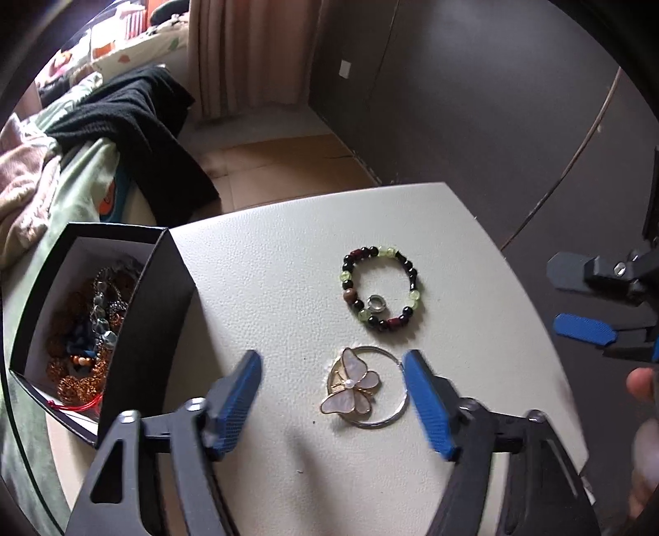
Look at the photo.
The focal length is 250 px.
depth of the spot at <377, 365> ... 151 millimeters
the spot at <533, 327> ↔ the spot at <525, 203> distance ... 419 millimeters
the spot at <525, 203> depth from viewpoint ... 427 millimeters
sensor-to-spot at <368, 146> distance ... 921 millimeters
